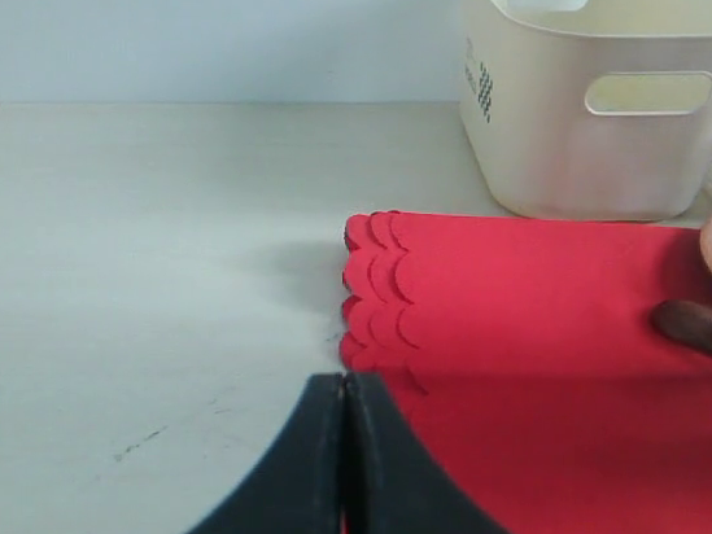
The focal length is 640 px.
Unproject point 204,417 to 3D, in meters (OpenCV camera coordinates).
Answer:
(-0.079, 0.078, 0.334)

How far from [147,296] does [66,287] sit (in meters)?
0.055

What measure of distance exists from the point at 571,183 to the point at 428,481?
0.408 meters

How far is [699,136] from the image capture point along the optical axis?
433 mm

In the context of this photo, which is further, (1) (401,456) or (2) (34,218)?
(2) (34,218)

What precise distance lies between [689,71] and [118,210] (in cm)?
40.8

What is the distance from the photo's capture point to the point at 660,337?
1.230 ft

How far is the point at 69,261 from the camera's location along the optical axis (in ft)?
1.446

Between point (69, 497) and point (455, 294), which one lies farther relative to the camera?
point (455, 294)

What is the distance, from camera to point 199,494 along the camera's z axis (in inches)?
11.74

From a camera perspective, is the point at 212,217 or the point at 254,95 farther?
the point at 254,95

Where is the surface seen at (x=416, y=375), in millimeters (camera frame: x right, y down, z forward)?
(33, 58, 345)

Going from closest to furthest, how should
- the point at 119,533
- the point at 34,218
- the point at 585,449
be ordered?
the point at 119,533 < the point at 585,449 < the point at 34,218

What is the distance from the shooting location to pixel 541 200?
46.7cm

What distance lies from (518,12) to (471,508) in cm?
61.2

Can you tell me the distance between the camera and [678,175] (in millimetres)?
454

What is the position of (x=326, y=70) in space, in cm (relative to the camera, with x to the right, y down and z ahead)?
(-3.0, -19.9, 64.0)

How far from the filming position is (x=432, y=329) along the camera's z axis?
376 millimetres

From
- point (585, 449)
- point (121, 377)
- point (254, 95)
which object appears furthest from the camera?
point (254, 95)

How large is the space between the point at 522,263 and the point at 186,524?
0.254 meters

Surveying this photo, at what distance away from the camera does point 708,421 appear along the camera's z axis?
0.327 m

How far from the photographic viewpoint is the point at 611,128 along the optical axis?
42.4 centimetres

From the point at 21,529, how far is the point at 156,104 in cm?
47.2
